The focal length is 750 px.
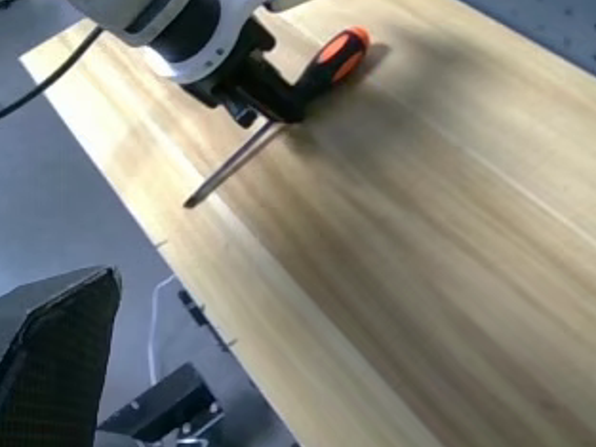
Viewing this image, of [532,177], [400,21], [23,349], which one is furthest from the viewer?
[400,21]

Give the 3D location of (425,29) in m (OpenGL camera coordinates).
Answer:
(0.096, 0.146, -0.561)

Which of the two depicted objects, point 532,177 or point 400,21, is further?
point 400,21

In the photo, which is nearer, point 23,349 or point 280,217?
point 23,349

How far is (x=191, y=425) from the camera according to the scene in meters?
1.05

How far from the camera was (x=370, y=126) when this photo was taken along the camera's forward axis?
516 mm

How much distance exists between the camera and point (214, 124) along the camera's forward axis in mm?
561

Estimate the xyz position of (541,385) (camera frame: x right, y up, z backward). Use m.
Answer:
(0.123, -0.082, -0.373)

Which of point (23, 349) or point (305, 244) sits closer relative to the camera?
point (23, 349)

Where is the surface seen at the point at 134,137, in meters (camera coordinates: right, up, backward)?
(-0.126, 0.066, -0.577)

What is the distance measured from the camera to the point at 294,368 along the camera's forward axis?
419mm

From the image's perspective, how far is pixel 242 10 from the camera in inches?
17.02

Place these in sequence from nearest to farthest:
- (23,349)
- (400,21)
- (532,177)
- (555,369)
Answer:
(23,349), (555,369), (532,177), (400,21)

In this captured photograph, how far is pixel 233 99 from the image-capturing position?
49.2 cm

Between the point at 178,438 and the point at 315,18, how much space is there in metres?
0.68

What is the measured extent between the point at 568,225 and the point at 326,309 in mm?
147

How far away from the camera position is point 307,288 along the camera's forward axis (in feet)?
1.47

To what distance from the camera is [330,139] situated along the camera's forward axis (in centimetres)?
51.8

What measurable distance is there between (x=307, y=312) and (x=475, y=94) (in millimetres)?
194

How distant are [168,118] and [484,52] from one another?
9.50 inches

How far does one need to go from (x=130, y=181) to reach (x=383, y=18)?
23.2 cm

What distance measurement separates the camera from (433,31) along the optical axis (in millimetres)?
558

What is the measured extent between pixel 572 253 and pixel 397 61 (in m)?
0.21
